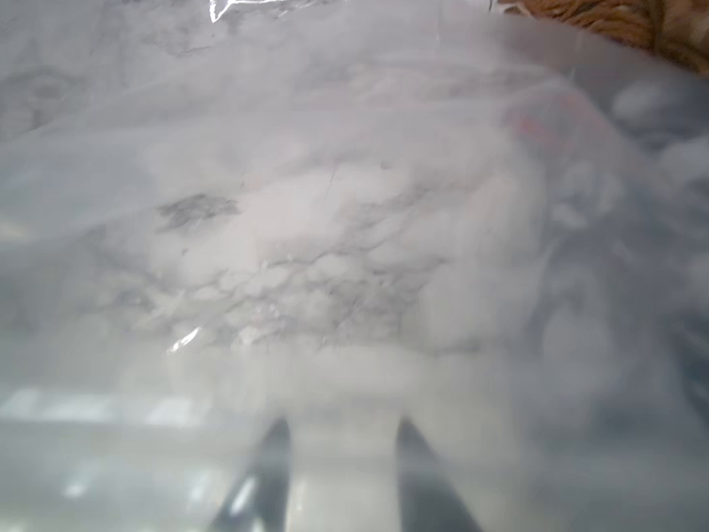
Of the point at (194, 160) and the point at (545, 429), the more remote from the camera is the point at (194, 160).
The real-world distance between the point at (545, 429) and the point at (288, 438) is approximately 6 in.
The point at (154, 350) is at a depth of 9 in.
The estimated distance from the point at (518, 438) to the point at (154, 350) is 9 in.
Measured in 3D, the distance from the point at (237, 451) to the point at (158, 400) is 3 in.
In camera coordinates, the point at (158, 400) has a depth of 9 in.
